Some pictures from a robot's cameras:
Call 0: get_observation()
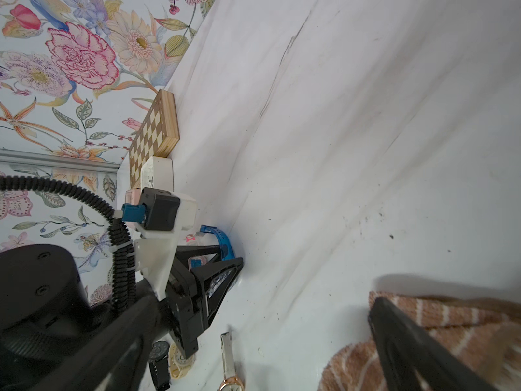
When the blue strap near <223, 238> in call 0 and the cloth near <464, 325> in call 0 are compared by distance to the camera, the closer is the cloth.
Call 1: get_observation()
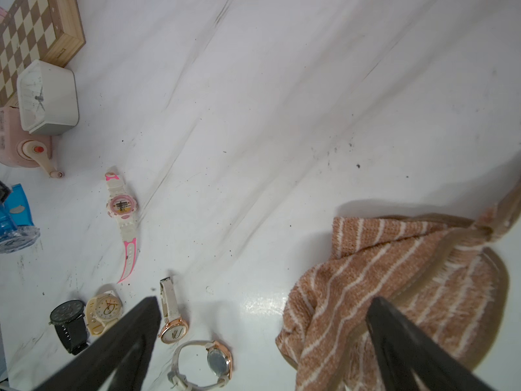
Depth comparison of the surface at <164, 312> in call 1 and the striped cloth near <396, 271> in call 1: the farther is the surface at <164, 312> in call 1.
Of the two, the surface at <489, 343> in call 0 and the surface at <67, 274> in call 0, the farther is the surface at <67, 274> in call 0.
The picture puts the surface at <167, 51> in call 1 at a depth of 25.2 cm.
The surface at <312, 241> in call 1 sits 19.7 cm from the camera.
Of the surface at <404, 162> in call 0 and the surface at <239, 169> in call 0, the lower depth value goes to the surface at <404, 162> in call 0.
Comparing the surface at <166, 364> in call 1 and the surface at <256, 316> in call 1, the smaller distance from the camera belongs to the surface at <256, 316> in call 1.
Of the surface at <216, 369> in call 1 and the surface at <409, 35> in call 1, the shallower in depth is the surface at <409, 35> in call 1.
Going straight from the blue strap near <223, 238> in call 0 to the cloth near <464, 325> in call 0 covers 24.8 cm.
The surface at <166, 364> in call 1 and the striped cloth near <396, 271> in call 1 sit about 29.9 cm from each other.
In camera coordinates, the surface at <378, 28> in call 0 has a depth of 18.4 cm.
